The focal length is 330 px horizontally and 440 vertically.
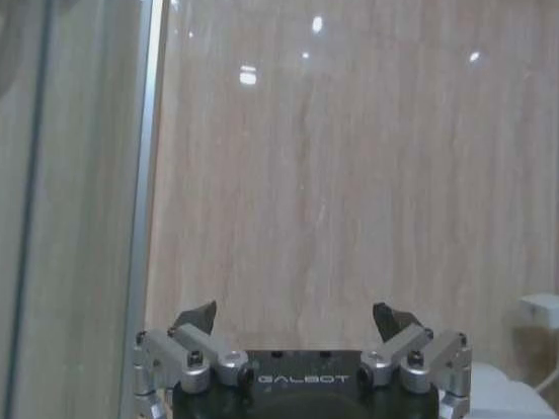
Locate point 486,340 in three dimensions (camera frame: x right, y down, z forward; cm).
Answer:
(53.1, 25.3, 83.8)

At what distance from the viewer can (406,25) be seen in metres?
0.867

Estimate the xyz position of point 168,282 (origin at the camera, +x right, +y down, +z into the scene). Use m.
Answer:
(-0.259, 0.129, 0.767)

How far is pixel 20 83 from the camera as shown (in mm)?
402

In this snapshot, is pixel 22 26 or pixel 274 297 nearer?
pixel 22 26

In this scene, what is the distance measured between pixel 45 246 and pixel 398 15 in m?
0.865

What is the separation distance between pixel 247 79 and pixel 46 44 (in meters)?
0.453

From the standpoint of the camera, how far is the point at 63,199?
0.488 m

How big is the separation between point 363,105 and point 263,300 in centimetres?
44.3

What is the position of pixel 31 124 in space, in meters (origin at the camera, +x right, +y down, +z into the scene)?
(-0.309, -0.079, 0.412)

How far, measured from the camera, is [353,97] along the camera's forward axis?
0.841m

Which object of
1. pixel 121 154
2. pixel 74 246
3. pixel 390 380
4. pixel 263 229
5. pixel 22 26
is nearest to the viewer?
pixel 390 380

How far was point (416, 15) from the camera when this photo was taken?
2.859 ft

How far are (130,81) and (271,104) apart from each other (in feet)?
1.059

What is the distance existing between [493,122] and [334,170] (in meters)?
0.456

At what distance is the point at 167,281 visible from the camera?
0.767m

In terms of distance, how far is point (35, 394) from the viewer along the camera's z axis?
0.459 metres

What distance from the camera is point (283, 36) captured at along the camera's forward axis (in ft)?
2.721

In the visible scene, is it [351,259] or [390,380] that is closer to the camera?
[390,380]

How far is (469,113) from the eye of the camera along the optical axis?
0.875m

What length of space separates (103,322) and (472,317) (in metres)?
0.874

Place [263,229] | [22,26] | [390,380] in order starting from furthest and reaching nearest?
[263,229] → [22,26] → [390,380]
